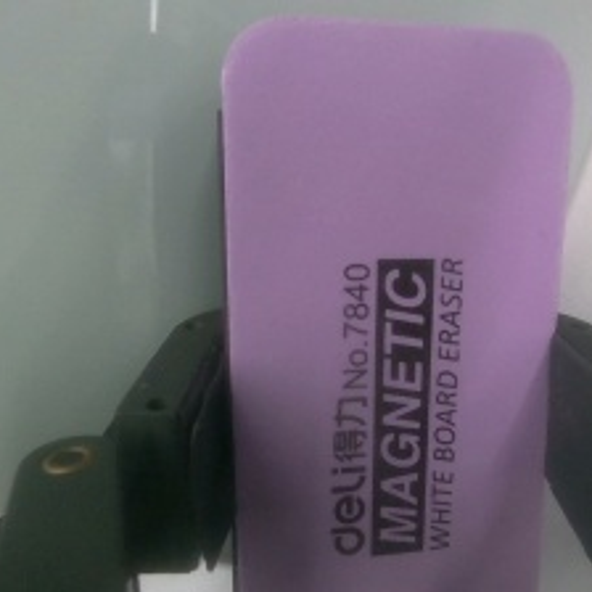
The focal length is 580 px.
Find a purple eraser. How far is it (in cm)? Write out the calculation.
Location: (397, 125)
Edge pixels: (228, 326), (553, 326)
Size in pixels = 553 - 228 = 325 px
Real size: about 4.6 cm
Depth = focal length * real size / size in pixels = 580 * 4.6 / 325 = 8.2 cm
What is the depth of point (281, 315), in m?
0.075
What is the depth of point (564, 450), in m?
0.080
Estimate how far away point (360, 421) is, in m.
0.078
